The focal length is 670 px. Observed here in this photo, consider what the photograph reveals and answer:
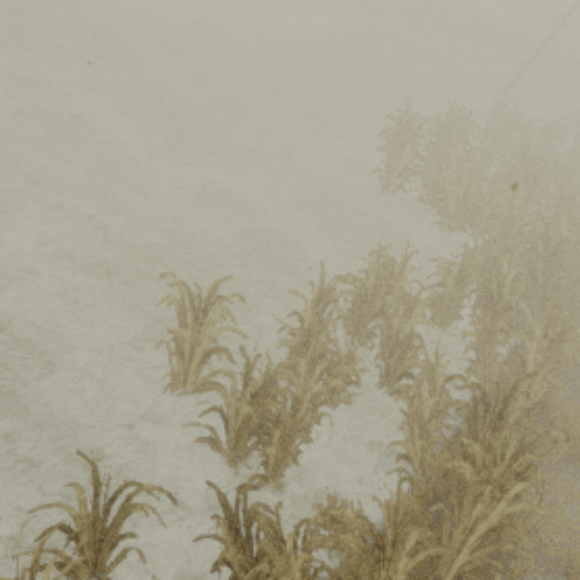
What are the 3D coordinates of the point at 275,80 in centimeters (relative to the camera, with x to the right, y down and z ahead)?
(-18, -645, 2238)

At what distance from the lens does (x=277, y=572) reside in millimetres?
5522

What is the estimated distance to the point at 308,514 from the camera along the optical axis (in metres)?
7.61

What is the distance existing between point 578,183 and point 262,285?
9988 millimetres

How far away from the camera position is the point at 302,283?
12181mm

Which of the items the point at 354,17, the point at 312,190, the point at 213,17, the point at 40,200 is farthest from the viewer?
the point at 354,17

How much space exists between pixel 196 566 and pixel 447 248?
1030cm

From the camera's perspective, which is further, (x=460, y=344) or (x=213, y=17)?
(x=213, y=17)

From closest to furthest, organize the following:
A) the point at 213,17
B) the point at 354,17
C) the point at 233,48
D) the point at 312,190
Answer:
the point at 312,190
the point at 233,48
the point at 213,17
the point at 354,17

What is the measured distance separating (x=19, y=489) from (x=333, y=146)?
13611 mm

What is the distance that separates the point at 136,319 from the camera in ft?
33.2

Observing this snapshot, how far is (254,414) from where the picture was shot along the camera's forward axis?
6779 mm

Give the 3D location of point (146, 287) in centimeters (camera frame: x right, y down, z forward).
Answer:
(-204, 3, 1087)

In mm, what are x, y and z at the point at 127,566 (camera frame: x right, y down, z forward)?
(-1512, 2694, 6628)

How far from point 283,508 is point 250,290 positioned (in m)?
4.68

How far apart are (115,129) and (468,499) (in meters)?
12.0

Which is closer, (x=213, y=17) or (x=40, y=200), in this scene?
(x=40, y=200)

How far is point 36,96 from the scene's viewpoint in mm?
15804

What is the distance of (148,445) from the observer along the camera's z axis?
806 centimetres

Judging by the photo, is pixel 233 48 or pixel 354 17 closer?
pixel 233 48

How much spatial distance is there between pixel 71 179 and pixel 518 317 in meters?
8.28
